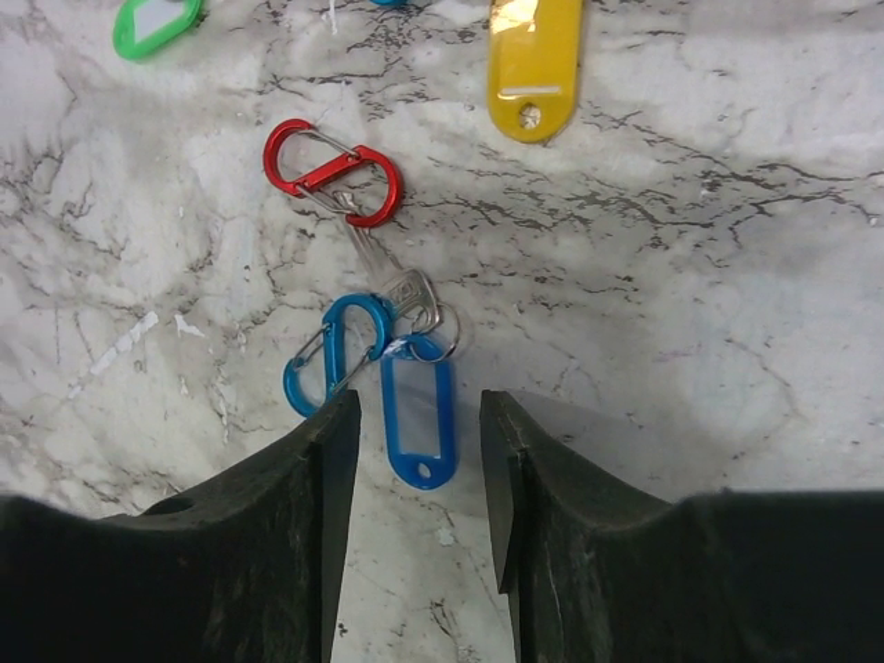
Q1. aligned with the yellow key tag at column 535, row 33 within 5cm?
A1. No.

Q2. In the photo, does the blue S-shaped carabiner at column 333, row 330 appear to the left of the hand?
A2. Yes.

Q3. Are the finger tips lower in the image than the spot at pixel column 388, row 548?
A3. No.

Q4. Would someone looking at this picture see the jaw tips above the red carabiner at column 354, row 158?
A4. No.

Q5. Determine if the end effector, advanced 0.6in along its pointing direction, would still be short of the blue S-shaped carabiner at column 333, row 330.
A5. Yes.

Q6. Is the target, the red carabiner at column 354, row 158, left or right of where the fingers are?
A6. Left, no doubt.

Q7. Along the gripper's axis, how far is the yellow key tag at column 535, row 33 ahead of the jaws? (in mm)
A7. It's 55mm.

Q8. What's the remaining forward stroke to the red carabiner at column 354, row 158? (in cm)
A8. I'd say 5.9cm.

